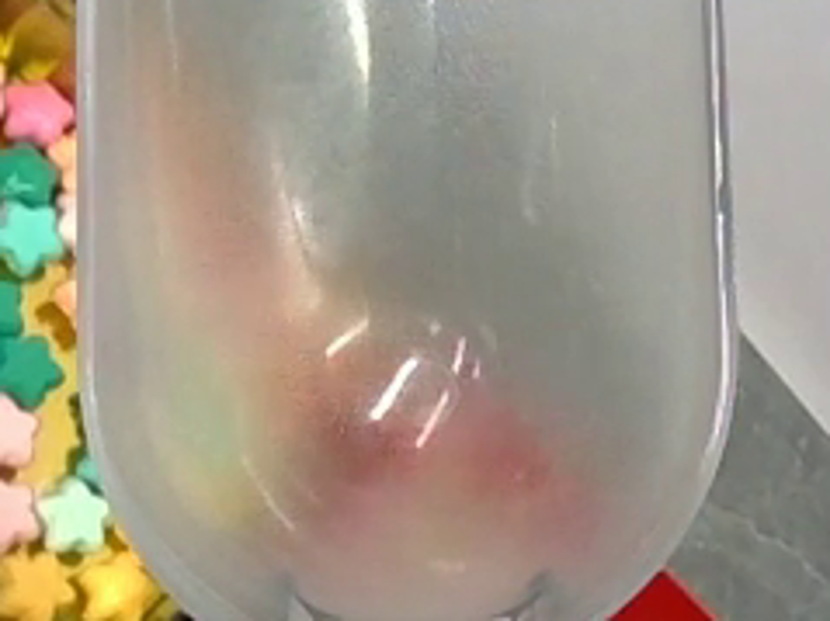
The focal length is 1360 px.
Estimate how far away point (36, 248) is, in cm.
42.0
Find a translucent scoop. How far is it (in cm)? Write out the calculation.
Pixel: (411, 254)
Edges: (95, 447), (717, 447)
Size in the image = 717 - 95 = 622 px
Real size ≈ 5.9 cm
Distance from the camera = focal length · real size / size in the image = 1360 · 5.9 / 622 = 12.9 cm
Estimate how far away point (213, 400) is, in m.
0.128
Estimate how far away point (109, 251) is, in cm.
12.8
